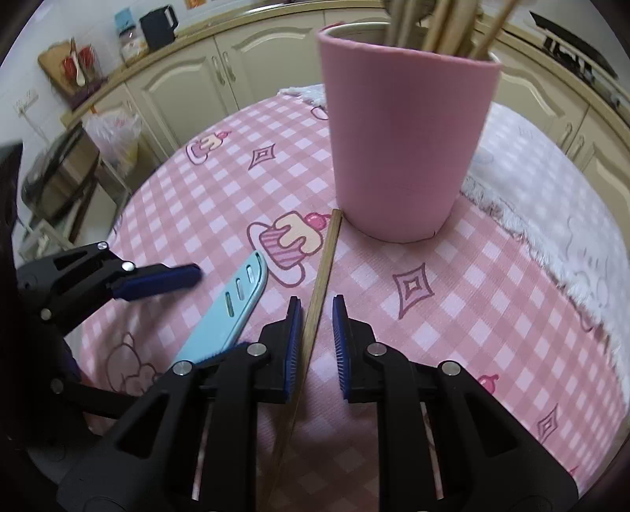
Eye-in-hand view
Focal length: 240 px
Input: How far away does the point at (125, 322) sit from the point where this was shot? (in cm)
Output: Approximately 13.3 centimeters
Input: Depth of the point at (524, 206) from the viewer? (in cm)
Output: Approximately 14.0 centimeters
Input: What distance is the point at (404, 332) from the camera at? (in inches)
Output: Approximately 4.5 inches
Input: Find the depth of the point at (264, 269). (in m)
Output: Approximately 0.142 meters
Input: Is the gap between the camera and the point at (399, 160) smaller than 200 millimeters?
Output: Yep
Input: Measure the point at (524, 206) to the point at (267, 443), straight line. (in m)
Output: Approximately 0.237 meters
